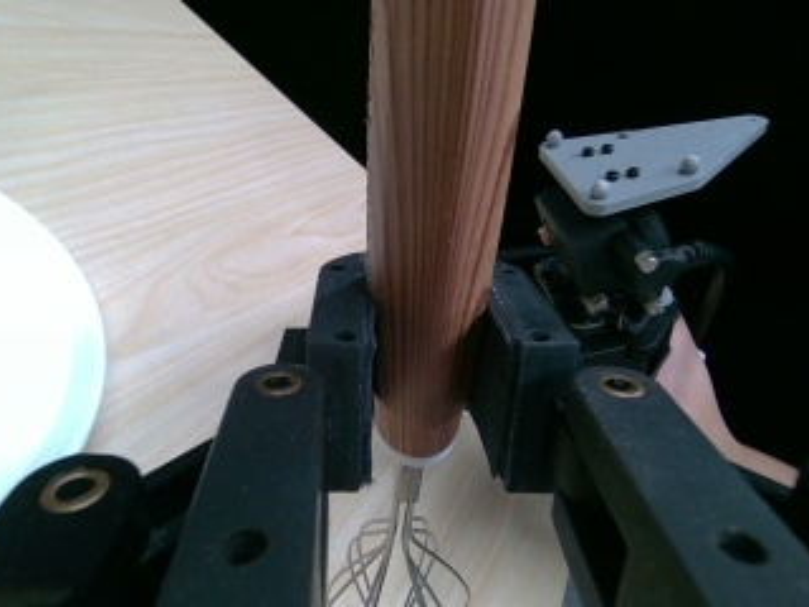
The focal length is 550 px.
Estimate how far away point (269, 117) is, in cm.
45.7
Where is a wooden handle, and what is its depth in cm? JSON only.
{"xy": [451, 44], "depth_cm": 6.6}
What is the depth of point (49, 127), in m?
0.311
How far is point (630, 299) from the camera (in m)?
0.198
